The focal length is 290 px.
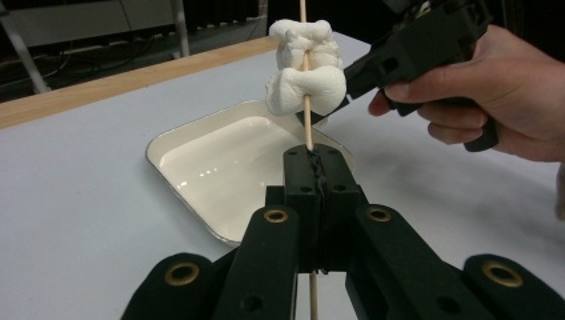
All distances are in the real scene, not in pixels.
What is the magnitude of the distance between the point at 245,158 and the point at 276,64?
0.228 meters

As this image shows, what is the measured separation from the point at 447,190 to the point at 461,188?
0.67 inches

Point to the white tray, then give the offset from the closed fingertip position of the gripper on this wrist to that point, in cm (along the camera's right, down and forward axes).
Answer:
(201,156), offset (-8.8, -1.1, 16.8)

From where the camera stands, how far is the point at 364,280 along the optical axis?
73 mm

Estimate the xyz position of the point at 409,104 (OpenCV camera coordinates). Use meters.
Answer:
(0.094, -0.042, 0.214)

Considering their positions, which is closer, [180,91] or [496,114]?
[496,114]

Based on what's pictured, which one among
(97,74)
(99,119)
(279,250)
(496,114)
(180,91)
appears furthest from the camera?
(97,74)

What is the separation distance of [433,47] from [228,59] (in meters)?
0.394

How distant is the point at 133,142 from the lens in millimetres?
292

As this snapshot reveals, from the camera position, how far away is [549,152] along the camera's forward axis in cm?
20.3

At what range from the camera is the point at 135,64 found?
1777 millimetres

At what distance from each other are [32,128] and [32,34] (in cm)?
143.9

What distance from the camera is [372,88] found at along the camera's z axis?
0.194m

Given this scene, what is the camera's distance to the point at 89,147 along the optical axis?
0.921 feet

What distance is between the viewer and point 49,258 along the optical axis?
196 millimetres

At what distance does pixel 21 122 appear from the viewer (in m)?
0.332

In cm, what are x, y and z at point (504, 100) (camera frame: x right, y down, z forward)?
(14.2, -3.8, 18.4)

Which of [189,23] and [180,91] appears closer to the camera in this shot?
[180,91]

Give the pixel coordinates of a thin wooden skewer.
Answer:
[307,123]
